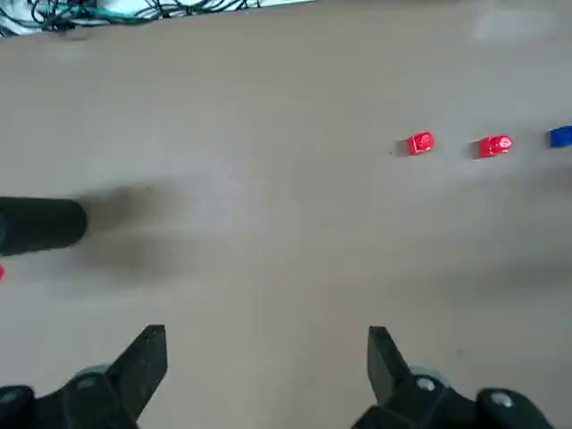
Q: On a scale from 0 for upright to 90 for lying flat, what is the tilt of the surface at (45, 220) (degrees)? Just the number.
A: 6
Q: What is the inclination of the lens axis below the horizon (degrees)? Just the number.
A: 87
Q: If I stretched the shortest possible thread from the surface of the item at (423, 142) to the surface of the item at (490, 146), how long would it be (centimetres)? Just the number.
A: 8.7
